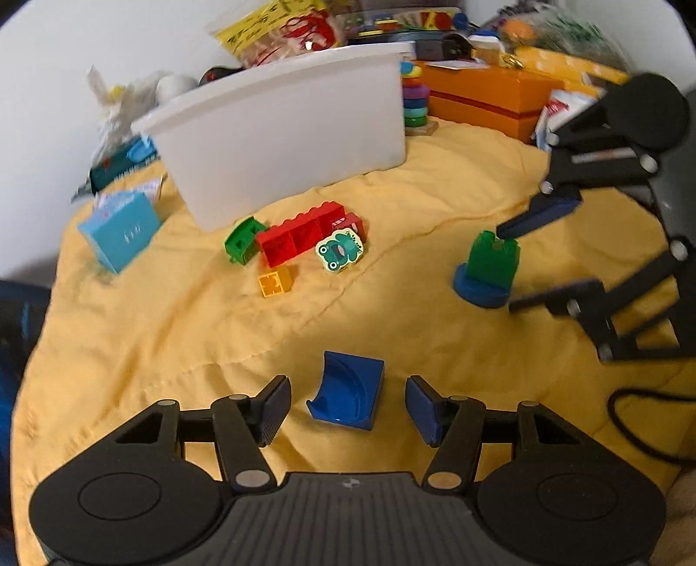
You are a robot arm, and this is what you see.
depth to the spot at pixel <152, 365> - 19.8 centimetres
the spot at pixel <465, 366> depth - 16.6 centimetres
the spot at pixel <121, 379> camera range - 18.9 centimetres
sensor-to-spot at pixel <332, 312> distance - 20.8 centimetres
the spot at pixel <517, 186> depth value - 26.2 centimetres
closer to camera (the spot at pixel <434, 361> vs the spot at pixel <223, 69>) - the spot at pixel <434, 361>
